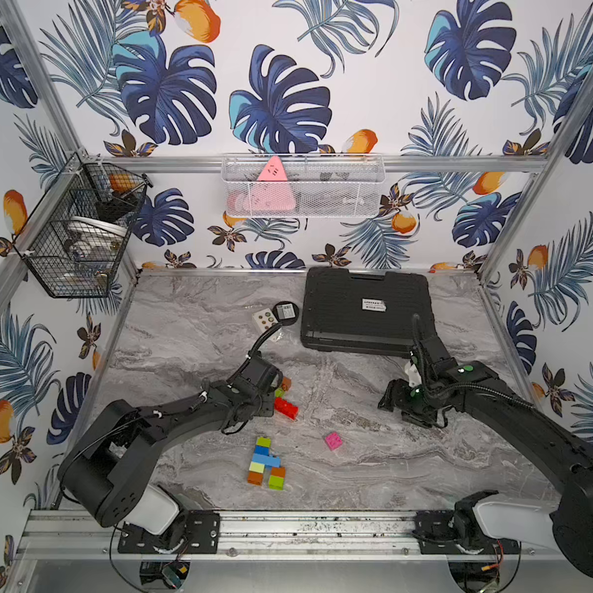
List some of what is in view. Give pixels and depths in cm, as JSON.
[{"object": "lime green lego brick", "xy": [275, 483], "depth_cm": 80.8}, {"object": "black plastic tool case", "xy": [339, 310], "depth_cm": 105.2}, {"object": "black wire basket", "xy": [72, 243], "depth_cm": 84.8}, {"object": "pink triangle card", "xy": [271, 192], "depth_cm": 92.5}, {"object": "black round tape measure", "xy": [286, 312], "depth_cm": 111.3}]
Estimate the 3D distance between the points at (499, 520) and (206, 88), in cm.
101.8
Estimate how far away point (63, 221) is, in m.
0.833
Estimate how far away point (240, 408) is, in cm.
66.1
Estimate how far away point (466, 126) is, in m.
0.900
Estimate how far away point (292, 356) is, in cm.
103.6
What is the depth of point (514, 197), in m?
1.050
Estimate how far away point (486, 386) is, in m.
0.577
